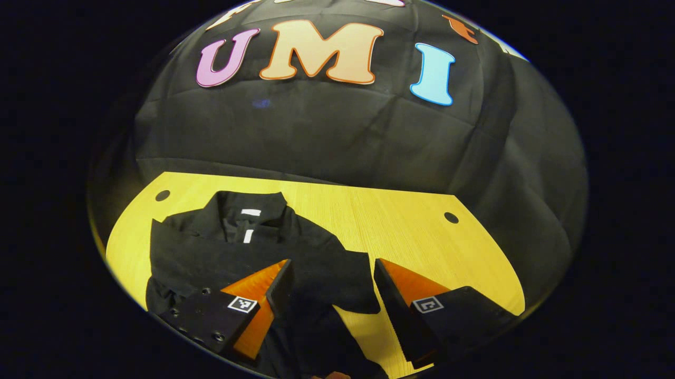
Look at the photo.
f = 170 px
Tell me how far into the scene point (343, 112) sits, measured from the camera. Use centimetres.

46 cm

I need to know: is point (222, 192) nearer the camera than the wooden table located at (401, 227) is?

Yes

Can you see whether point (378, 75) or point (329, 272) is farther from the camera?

Point (378, 75)

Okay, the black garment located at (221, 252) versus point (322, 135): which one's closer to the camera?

The black garment located at (221, 252)

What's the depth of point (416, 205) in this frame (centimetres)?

45 cm

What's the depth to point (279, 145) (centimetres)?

51 cm

